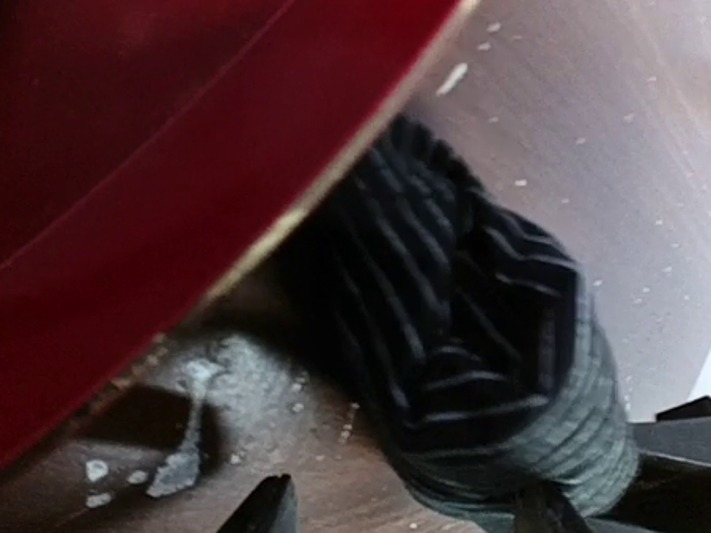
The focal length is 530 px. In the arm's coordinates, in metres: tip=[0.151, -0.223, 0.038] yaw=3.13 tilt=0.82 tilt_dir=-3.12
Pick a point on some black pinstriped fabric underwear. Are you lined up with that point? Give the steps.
Black pinstriped fabric underwear: pixel (449, 307)
Where the gripper would land if it went straight down: (313, 428)
Error right in the picture ≈ 0.009 m
Error up in the picture ≈ 0.042 m
Picture right, in the arm's axes = (cos(yaw), sin(yaw)) = (cos(3.13), sin(3.13)) = (-1.000, 0.012)
Picture up, in the arm's axes = (-sin(yaw), cos(yaw)) = (-0.012, -1.000)
Move = error right · picture right + error up · picture up = 0.009 · (-1.000, 0.012) + 0.042 · (-0.012, -1.000) = (-0.010, -0.042) m
Goal = tip + move = (0.151, -0.223) + (-0.010, -0.042) = (0.141, -0.265) m
Length of the move = √((-0.010)² + (-0.042)²) = 0.043 m
Lined up (within 0.02 m)? 0.043 ≥ 0.02, so no
